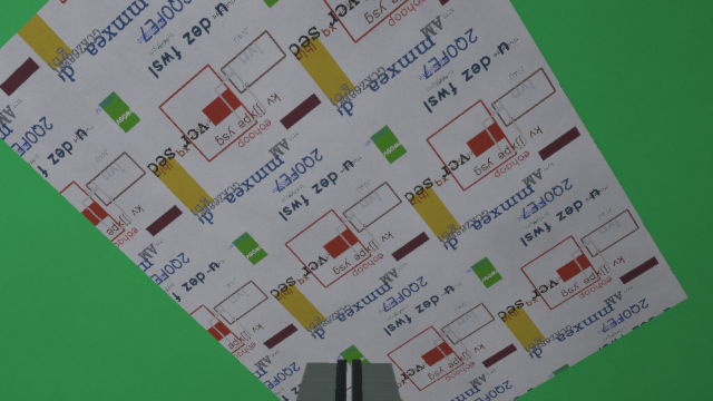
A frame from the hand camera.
Distance, please: fingertips to pixel (660, 316). I need it in inches. Digits only.
Answer:
8.7
what's the side-to-side gap from the fingers to the sheet of paper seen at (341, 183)
I need it in inches. Digits only. Use signs: + is left.
Answer:
0.2
how far left-right is pixel (456, 245) relative to the hand
I need it in inches. Digits only. Use signs: + is left.
Answer:
-2.0
Given the gripper's current pointing direction, how far ahead of the fingertips is the sheet of paper? I need it in inches. Digits only.
Answer:
5.0
gripper has to go right for pixel (605, 287)? Answer yes or no.
Answer:
Yes.
How far into the scene is pixel (456, 245), counting from the camera? I need it in inches. Digits only.
Answer:
9.3
Robot self-check: advance 9 in in gripper direction; still short of pixel (605, 287)? Answer yes or no.
Answer:
No.
